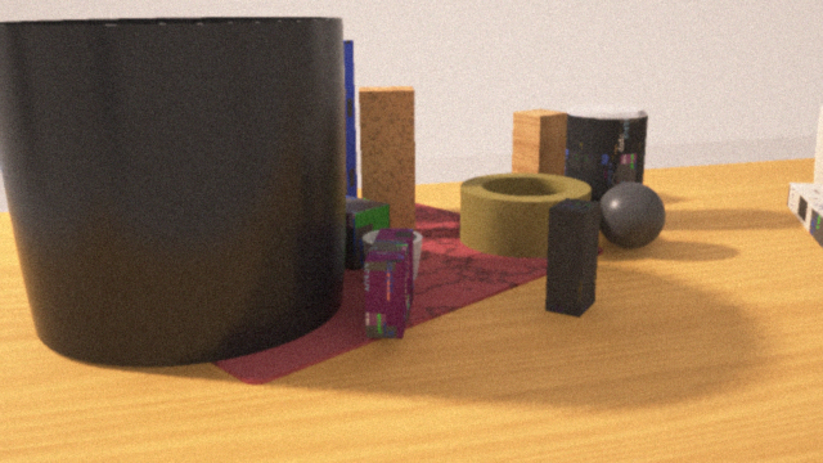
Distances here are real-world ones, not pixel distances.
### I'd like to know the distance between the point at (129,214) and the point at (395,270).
15.8 centimetres

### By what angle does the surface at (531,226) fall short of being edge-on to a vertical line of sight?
0°

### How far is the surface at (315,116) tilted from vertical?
1°

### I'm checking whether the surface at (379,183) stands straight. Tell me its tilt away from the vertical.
0°

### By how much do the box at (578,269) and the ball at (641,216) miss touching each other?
10.6 centimetres

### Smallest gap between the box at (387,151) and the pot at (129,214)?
8.0 centimetres

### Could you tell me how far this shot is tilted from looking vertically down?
74°

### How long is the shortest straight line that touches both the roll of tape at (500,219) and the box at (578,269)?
8.4 centimetres

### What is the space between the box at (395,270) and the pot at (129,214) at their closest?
2.3 centimetres

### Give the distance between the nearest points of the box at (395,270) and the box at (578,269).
9.3 centimetres

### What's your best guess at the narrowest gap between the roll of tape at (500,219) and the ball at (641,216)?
0.6 centimetres

